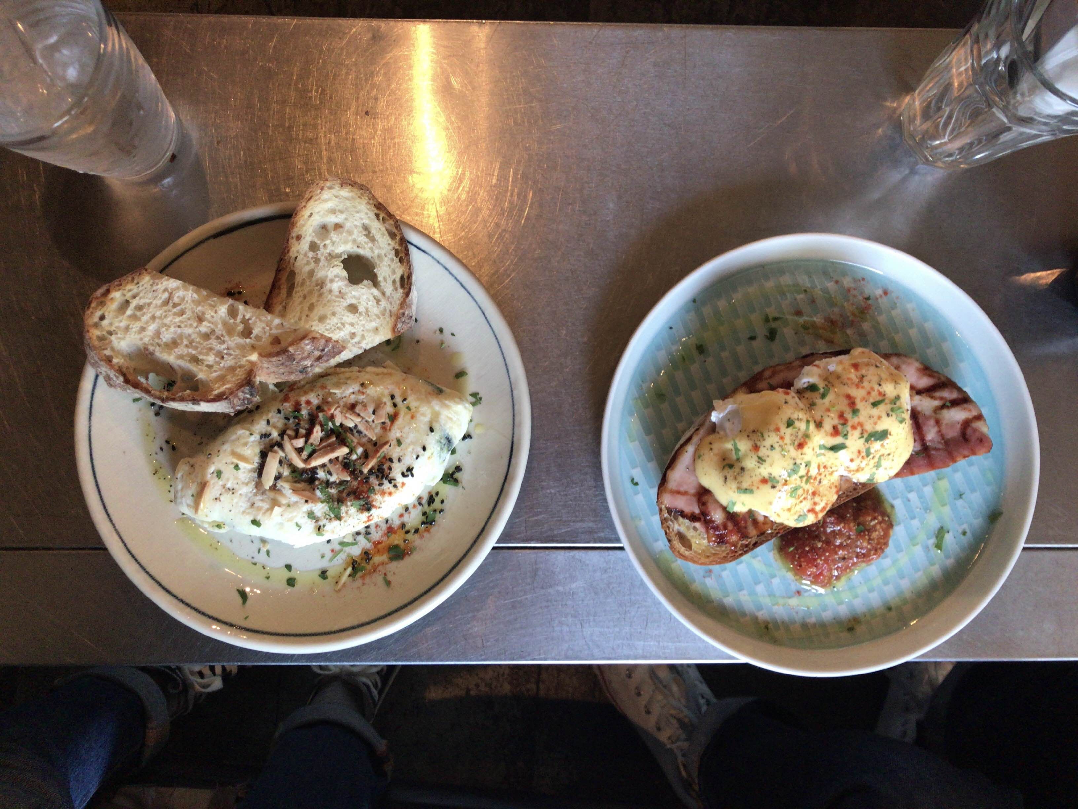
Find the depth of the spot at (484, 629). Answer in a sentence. The spot at (484, 629) has a depth from the camera of 46.3 cm.
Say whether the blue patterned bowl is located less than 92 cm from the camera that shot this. Yes.
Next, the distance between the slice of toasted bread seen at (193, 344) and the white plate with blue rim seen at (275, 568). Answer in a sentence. A straight line from the slice of toasted bread seen at (193, 344) to the white plate with blue rim seen at (275, 568) would be 13.8 cm long.
